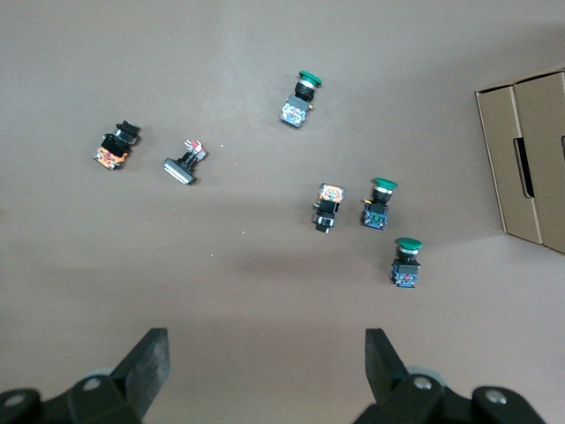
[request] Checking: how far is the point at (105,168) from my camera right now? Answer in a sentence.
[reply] In this image, the depth of the point at (105,168) is roughly 0.544 meters.
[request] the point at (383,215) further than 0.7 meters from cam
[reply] No.
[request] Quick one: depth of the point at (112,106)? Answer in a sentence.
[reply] The estimated depth of the point at (112,106) from the camera is 0.527 meters.
